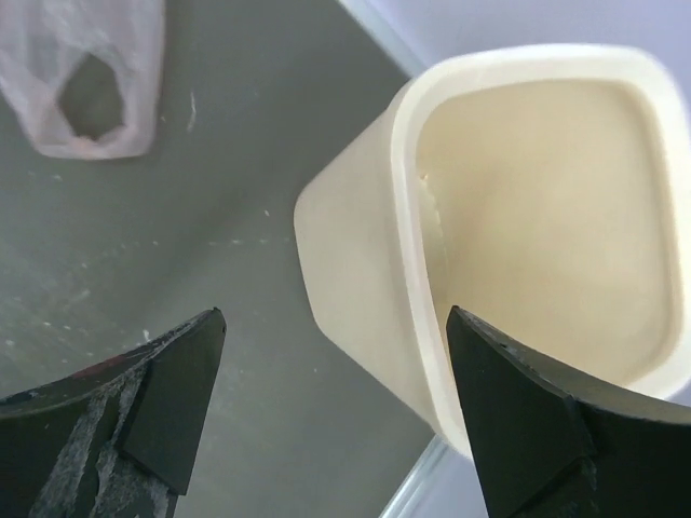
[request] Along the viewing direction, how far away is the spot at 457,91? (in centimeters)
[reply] ~20.1 cm
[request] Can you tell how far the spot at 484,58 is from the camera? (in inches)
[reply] ~7.9 in
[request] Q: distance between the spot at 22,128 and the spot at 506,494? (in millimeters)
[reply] ~443 mm
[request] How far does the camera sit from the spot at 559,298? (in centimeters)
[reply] ~33.6 cm
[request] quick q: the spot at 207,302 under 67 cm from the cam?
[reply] yep
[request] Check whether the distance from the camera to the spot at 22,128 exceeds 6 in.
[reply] yep
